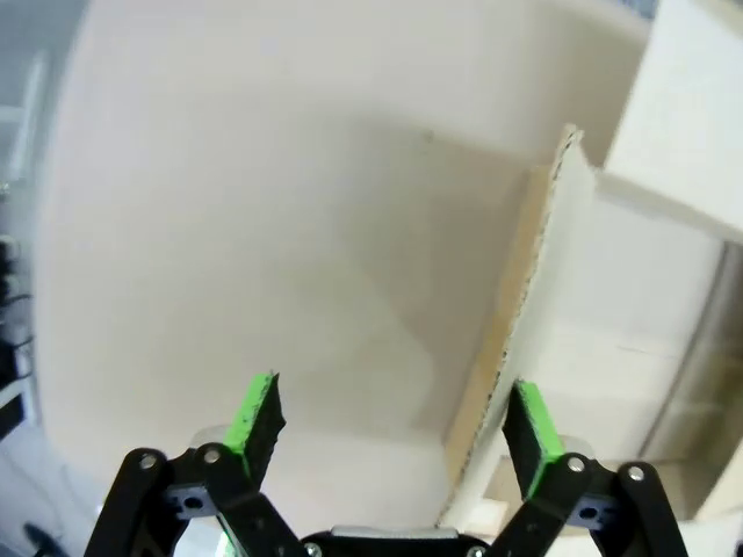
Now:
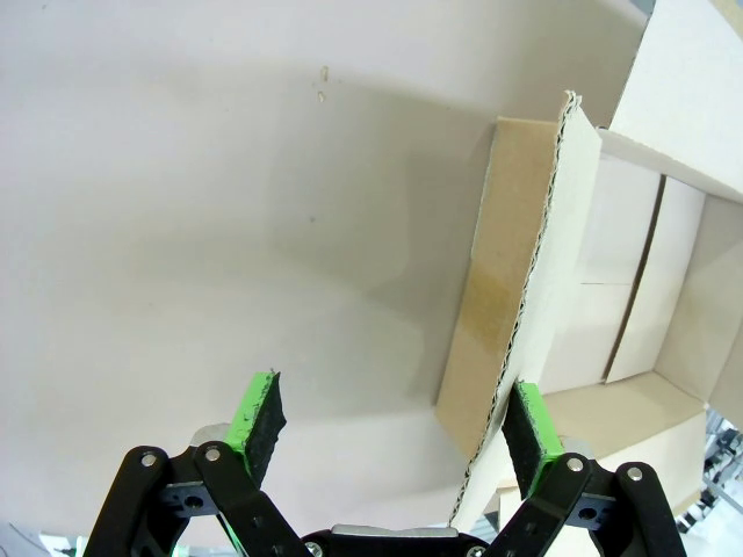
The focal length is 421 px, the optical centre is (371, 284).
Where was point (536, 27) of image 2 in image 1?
[625, 97]
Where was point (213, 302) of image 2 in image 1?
[304, 317]
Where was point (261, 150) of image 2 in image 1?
[363, 192]
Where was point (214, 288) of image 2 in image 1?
[307, 305]
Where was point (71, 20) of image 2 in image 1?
[208, 58]
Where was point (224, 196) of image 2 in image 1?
[327, 228]
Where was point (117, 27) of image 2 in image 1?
[248, 71]
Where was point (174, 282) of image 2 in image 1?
[274, 294]
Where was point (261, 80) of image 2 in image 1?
[368, 132]
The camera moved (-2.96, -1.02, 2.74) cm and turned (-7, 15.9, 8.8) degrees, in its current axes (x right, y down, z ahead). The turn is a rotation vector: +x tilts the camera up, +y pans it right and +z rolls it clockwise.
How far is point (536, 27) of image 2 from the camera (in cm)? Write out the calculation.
In image 1: (625, 97)
Lens distortion: too large to triangulate
Depth ≈ 26.0 cm
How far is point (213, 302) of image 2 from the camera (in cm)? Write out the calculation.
In image 1: (304, 317)
Lens distortion: too large to triangulate
Depth ≈ 26.3 cm
